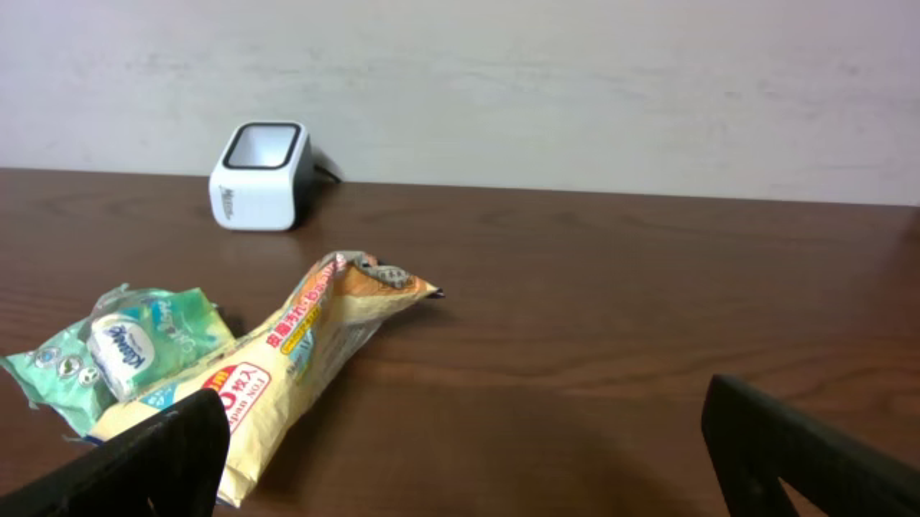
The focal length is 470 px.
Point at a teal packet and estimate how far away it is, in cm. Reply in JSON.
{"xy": [151, 336], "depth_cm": 28.6}
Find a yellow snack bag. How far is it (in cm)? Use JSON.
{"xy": [273, 374], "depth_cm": 23.4}
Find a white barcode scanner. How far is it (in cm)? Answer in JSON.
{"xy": [263, 170], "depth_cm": 47.8}
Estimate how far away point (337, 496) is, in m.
0.25
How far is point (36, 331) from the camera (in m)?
0.36
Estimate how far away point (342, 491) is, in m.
0.25
